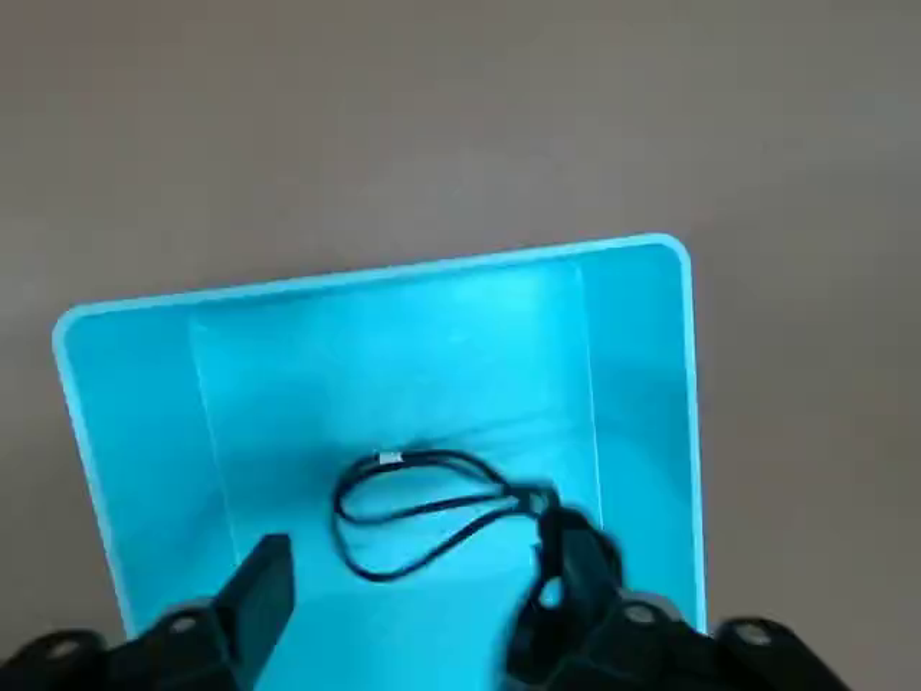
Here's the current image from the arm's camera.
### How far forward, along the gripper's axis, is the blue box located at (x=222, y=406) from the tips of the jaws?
14.7 cm

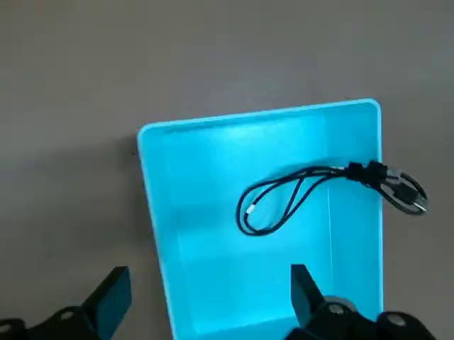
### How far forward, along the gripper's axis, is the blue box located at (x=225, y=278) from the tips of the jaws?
22.1 cm

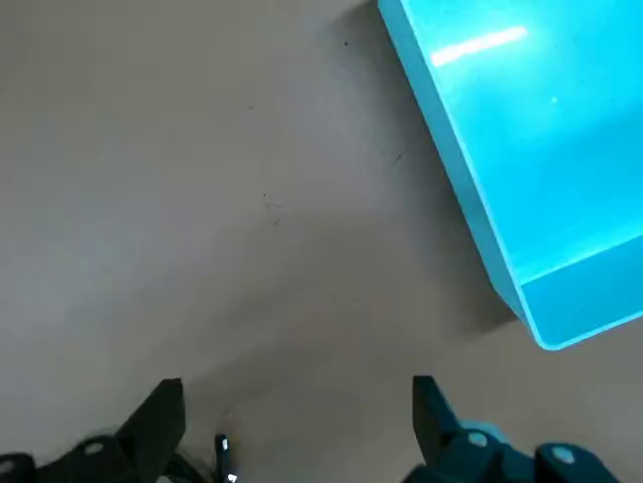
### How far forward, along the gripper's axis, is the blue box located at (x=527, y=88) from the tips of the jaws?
20.8 cm

